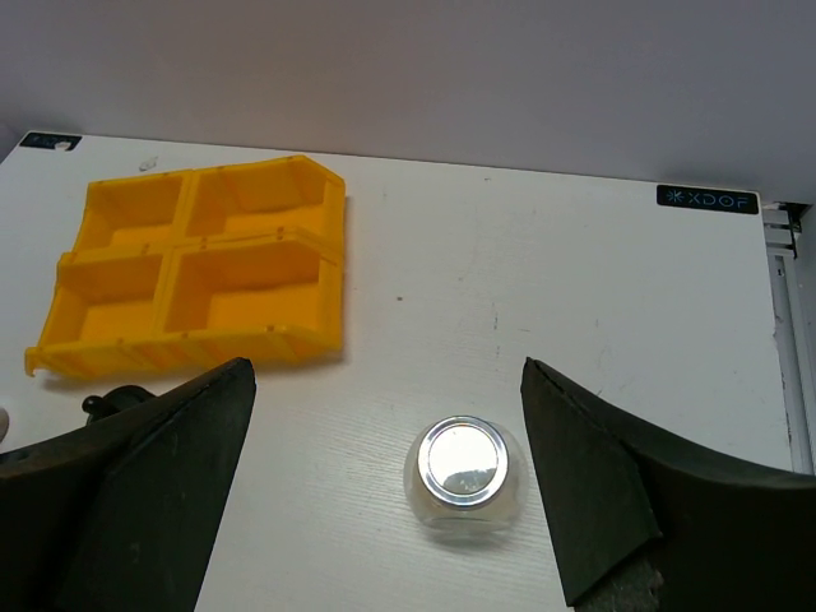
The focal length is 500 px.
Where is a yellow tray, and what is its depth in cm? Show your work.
Pixel: (211, 267)
Opposite edges: (58, 276), (342, 256)
Apparent size = √((342 − 58)² + (276 − 256)²) = 285 px
Real size ≈ 32.8 cm
Depth = focal length × real size ÷ apparent size = 500 × 32.8 ÷ 285 = 57.5 cm
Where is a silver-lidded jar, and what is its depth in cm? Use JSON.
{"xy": [466, 466], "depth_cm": 37.0}
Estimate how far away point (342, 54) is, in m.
0.57
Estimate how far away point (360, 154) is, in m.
0.70
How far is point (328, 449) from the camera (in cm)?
49.6
